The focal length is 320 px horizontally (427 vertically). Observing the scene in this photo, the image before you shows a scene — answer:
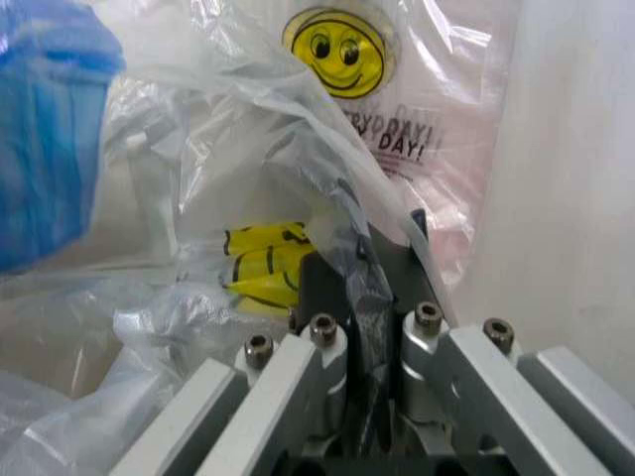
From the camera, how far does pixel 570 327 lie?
1.376ft

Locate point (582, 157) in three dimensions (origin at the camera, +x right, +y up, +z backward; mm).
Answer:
(279, 66, -333)

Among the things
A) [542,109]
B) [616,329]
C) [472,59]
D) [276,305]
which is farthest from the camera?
[616,329]

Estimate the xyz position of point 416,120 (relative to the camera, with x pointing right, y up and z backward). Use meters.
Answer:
(0.104, 0.093, -0.332)

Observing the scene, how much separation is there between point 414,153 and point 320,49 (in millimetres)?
134

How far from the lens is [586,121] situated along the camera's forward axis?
31.9 cm

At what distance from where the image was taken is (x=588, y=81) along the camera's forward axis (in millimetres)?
306

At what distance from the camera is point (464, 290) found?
454 millimetres

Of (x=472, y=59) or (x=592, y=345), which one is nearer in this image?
(x=472, y=59)

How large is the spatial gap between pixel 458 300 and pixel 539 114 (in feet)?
0.691

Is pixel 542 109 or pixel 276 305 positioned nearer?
pixel 276 305

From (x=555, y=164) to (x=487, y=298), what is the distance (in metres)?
0.160

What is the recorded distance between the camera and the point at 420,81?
1.038ft

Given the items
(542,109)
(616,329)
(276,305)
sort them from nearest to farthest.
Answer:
(276,305) < (542,109) < (616,329)

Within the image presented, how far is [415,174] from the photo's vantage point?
34.8cm

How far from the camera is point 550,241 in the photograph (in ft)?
1.256

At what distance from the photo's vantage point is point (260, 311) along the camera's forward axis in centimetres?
12.8

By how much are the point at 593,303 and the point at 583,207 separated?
106 mm

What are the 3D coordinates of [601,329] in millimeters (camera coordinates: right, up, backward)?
(363, -84, -405)

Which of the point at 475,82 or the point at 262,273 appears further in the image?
the point at 475,82

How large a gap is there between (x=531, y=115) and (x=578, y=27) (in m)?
0.066

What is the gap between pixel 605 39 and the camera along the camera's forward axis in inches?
11.37

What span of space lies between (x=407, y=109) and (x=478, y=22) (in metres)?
0.087
